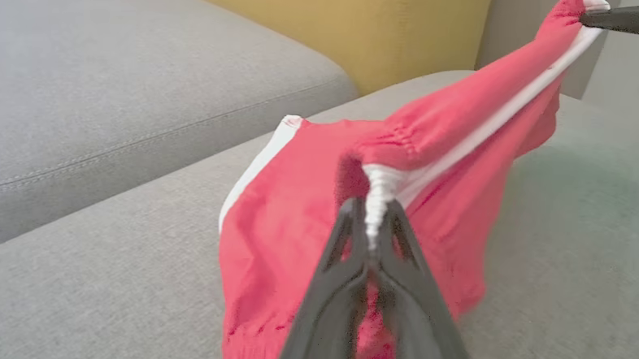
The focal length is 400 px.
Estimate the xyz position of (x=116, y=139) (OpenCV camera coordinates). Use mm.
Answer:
(-219, -44, 460)

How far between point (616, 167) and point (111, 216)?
44.5 cm

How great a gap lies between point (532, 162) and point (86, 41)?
628 millimetres

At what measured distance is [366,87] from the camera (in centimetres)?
72.8

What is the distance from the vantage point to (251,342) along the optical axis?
0.18m

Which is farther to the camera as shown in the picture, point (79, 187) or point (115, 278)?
point (79, 187)

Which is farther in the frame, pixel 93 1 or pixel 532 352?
pixel 93 1

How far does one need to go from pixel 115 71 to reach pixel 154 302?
0.41 m

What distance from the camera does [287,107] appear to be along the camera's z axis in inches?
22.34

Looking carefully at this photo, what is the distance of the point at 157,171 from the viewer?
0.47 meters

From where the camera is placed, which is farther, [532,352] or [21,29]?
[21,29]

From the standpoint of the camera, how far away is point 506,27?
0.78 metres

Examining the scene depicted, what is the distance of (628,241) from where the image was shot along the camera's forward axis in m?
0.27

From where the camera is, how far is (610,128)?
0.43m

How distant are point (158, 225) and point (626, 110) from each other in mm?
1051

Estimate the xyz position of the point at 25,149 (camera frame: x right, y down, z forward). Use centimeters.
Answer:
(-29.3, -3.0, 42.8)

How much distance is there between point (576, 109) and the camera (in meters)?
0.47
